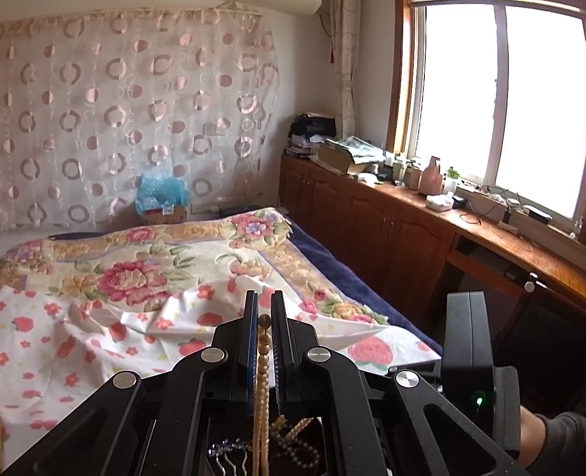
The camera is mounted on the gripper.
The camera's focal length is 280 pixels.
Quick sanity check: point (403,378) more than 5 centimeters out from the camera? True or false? True
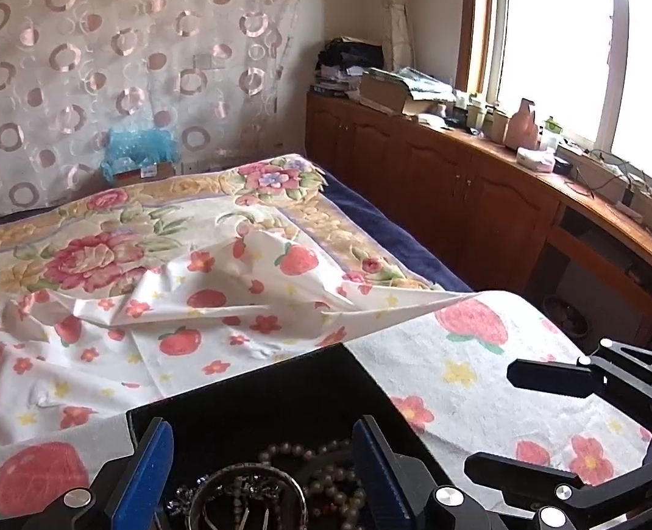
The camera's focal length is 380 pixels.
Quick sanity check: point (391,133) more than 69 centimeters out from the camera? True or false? True
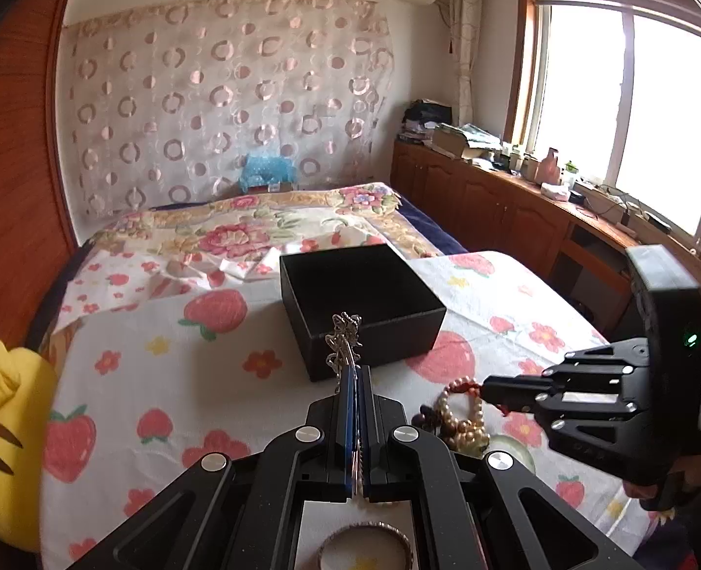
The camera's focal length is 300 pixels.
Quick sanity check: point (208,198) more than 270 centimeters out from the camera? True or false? False
